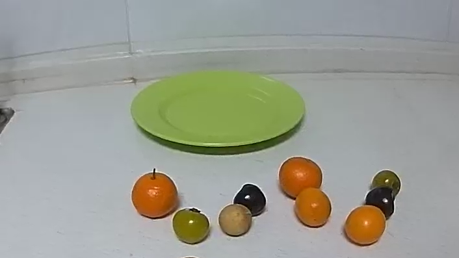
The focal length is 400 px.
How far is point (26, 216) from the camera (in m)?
0.36
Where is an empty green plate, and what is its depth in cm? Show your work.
Pixel: (217, 110)
Opposite edges: (130, 112), (305, 112)
Apparent size = 305 - 130 = 175 px
True size ≈ 21.6 cm
Distance from the camera = focal length × true size / apparent size = 400 × 21.6 / 175 = 49.4 cm
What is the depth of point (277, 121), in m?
0.46
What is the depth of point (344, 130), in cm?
46.4
